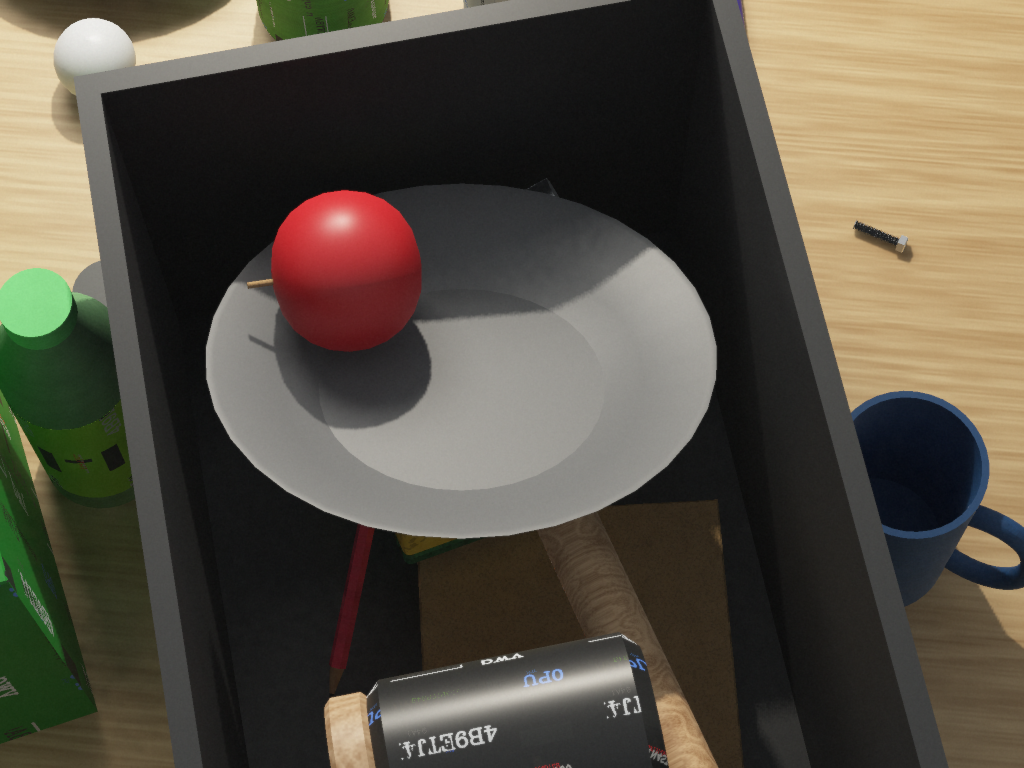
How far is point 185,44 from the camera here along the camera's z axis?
1150 mm

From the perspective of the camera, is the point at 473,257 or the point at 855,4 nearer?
the point at 473,257

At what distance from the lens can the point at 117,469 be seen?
1020mm

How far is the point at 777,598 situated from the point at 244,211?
0.289 metres

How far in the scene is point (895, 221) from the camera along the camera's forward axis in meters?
1.111

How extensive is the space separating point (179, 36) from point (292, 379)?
311mm

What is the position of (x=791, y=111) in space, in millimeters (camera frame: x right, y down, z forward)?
(138, -134, 1134)

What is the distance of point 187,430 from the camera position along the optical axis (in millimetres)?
1016

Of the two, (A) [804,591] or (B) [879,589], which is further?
(A) [804,591]

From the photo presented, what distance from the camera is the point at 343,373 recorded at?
914 millimetres

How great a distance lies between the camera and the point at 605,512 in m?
0.988

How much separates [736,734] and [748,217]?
0.215 m

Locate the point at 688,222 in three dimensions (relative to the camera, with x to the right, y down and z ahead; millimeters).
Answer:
(82, -75, 1062)

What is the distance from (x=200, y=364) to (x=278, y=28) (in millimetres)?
176

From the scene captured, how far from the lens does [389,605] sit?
1036 mm

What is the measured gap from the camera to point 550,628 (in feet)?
3.179
